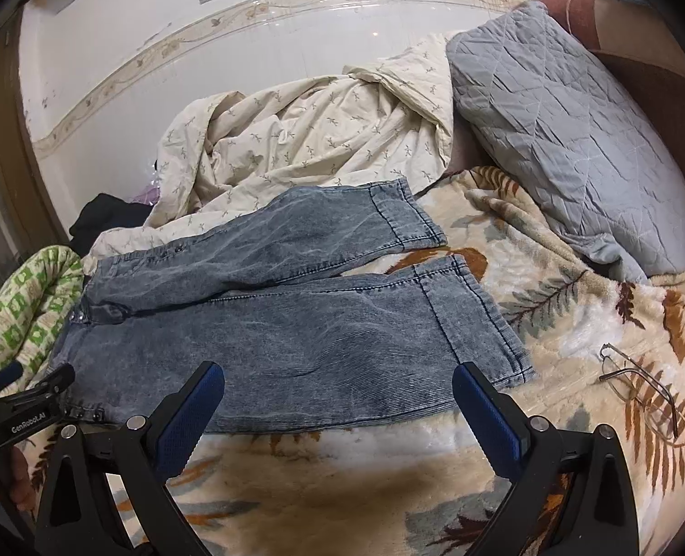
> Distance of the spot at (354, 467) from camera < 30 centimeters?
yes
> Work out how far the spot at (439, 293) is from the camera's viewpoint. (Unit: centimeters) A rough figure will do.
Close to 28 centimeters.
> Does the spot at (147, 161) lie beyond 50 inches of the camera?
no
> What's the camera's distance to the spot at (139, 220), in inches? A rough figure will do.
Approximately 20 inches.
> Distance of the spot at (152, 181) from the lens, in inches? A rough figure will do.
Close to 23 inches.
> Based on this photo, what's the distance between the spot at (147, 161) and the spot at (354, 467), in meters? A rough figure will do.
1.08 meters
